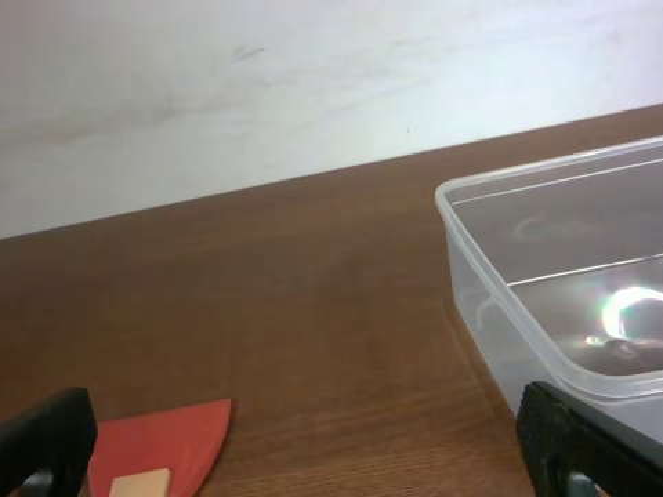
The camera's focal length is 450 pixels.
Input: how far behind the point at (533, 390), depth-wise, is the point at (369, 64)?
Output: 0.460 meters
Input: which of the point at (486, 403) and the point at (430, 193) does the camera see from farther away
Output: the point at (430, 193)
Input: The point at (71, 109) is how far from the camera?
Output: 0.538 meters
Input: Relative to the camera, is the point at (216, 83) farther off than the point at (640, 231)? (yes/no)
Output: yes
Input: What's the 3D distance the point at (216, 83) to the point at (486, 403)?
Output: 0.463 meters
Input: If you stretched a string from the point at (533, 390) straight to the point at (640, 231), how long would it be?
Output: 0.324 meters
